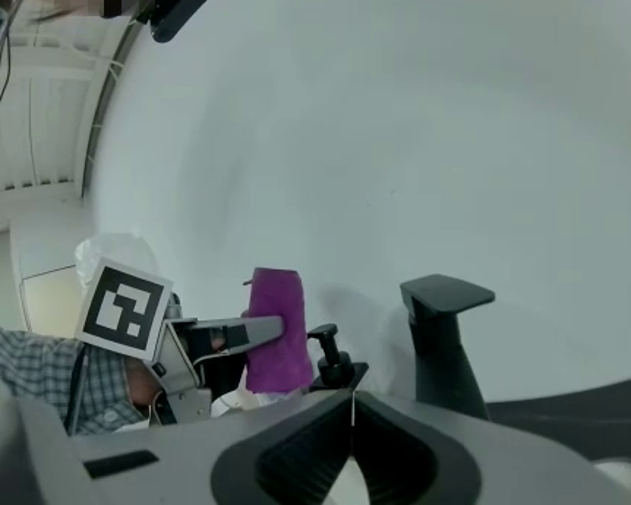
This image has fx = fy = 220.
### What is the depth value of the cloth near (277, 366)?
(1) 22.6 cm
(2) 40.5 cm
(1) 22.6 cm

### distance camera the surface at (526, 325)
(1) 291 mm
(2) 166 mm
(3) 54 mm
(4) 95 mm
(2) 166 mm

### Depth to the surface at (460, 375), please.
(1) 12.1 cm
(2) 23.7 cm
(1) 12.1 cm

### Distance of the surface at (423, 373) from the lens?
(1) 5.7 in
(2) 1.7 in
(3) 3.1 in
(1) 5.7 in

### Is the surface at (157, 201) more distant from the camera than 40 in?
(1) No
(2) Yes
(1) No

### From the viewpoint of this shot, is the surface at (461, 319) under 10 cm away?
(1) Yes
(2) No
(2) No

